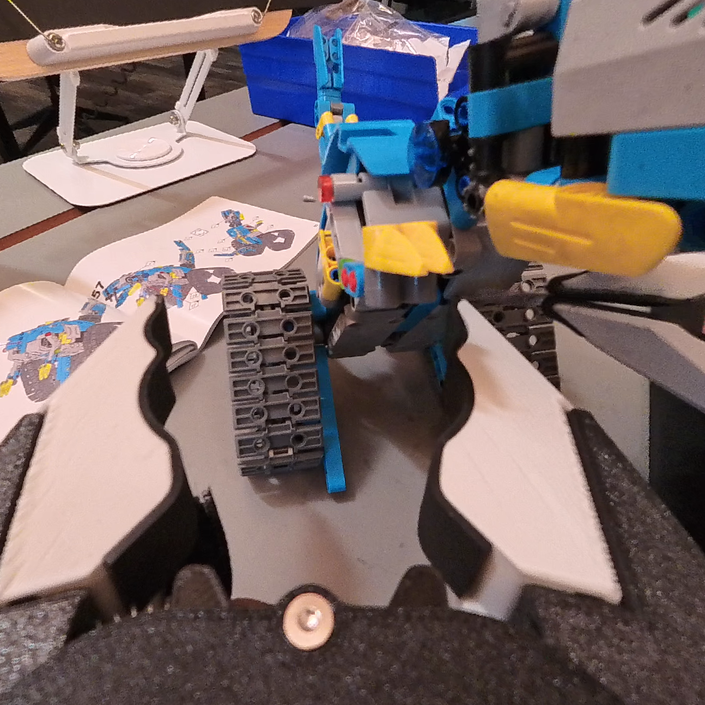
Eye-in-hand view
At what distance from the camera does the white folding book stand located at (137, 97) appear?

258.2 centimeters

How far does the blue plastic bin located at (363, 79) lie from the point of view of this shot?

50.7 centimeters

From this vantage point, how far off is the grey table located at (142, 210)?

39.6 centimeters

